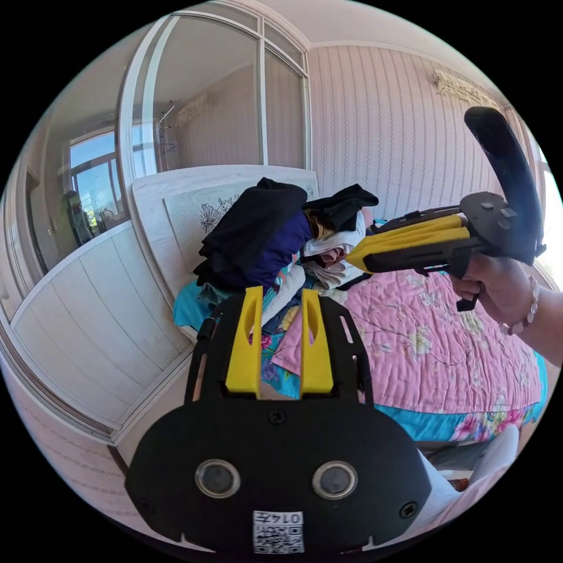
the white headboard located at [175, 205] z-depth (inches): 24.4
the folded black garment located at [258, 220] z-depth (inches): 17.7
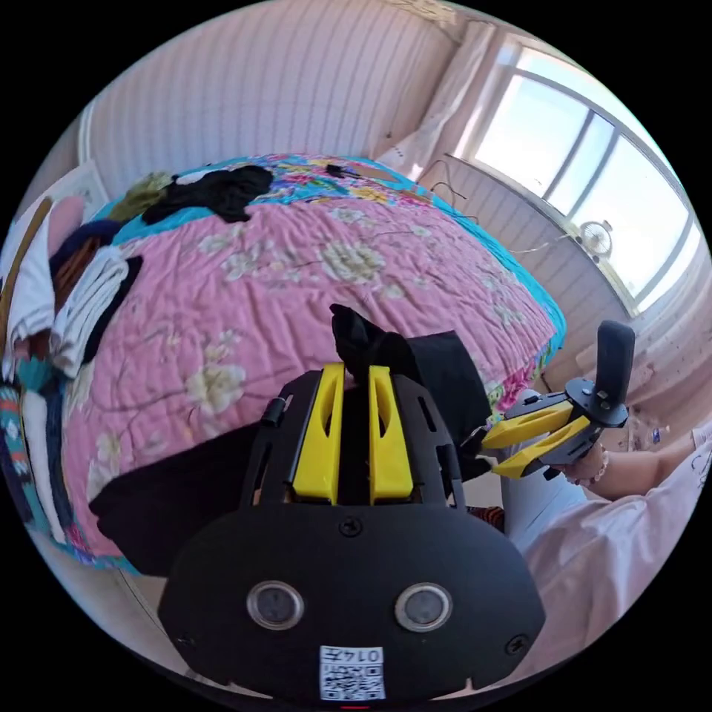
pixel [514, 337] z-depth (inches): 21.6
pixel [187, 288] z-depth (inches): 14.7
